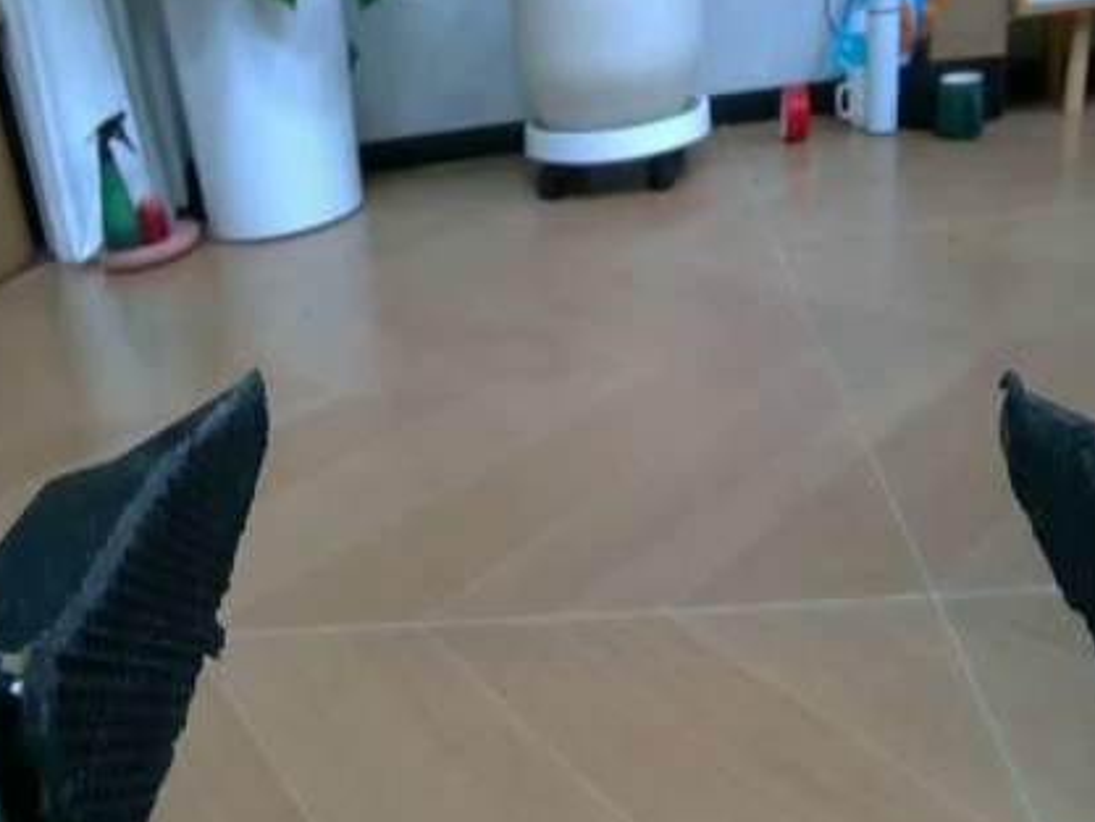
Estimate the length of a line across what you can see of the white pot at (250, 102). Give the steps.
Actual span ≈ 34.7 cm
Edge pixels: (184, 110), (351, 90)
Span in the image = √((351 - 184)² + (110 - 90)²) = 168 px
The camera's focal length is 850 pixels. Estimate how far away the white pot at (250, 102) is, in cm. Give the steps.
Distance = focal length × actual span / span in the image = 850 × 34.7 / 168 = 175.6 cm
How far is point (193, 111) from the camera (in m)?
1.785
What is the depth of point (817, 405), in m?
0.915
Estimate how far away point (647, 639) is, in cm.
65.4
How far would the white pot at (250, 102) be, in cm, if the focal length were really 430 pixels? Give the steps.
Distance = focal length × actual span / span in the image = 430 × 34.7 / 168 = 88.8 cm
